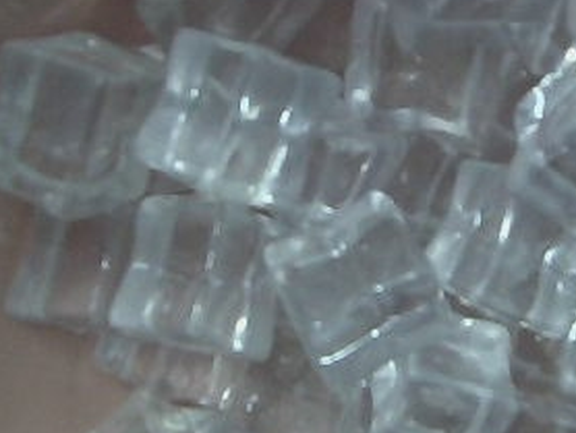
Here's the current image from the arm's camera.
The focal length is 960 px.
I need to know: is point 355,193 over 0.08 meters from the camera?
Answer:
Yes.
